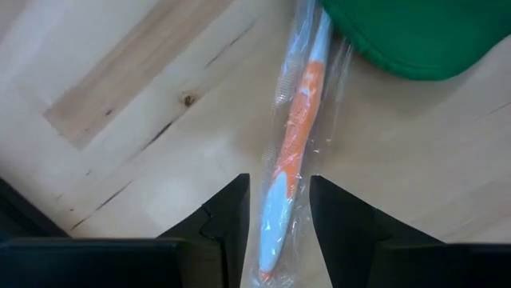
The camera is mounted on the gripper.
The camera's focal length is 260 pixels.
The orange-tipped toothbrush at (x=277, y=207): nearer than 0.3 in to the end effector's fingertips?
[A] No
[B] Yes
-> A
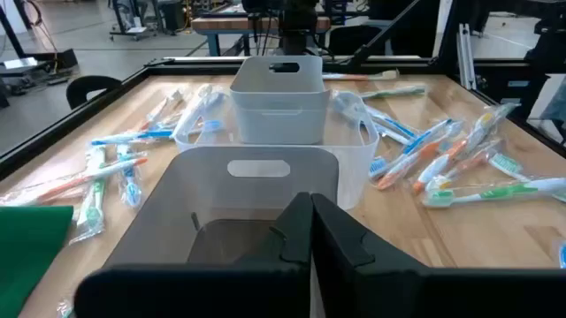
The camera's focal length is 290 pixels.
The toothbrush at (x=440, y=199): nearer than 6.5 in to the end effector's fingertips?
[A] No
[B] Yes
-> A
